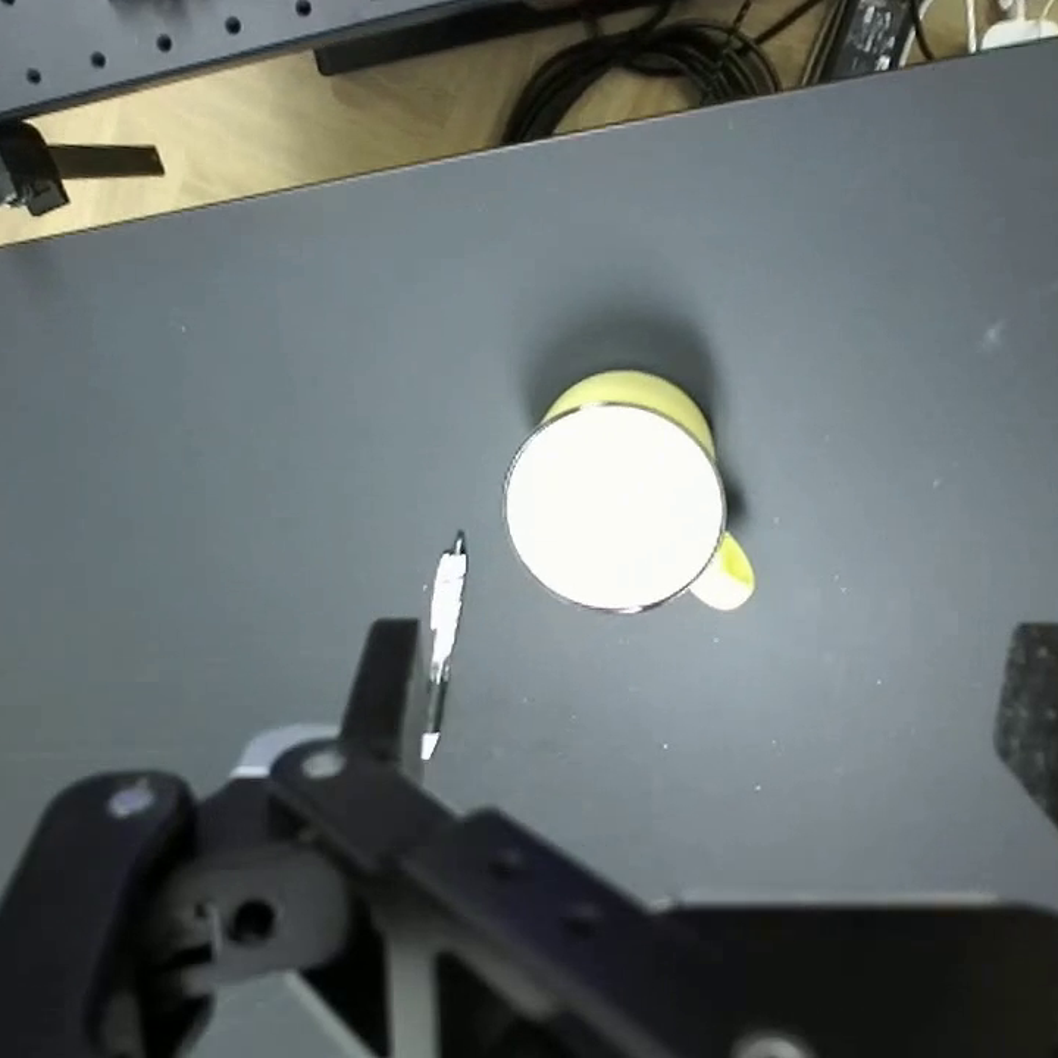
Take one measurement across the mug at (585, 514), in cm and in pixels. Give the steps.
Real size ≈ 9.3 cm
Opposite edges: (511, 536), (719, 475)
Size in the image = √((719 − 511)² + (536 − 475)²) = 217 px
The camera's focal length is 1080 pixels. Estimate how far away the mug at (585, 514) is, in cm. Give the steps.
Distance = focal length × real size ÷ size in the image = 1080 × 9.3 ÷ 217 = 46.3 cm
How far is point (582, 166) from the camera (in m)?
0.491
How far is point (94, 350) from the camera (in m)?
0.563
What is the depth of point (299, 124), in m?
1.259
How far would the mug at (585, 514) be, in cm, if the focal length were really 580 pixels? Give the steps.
Distance = focal length × real size ÷ size in the image = 580 × 9.3 ÷ 217 = 24.9 cm
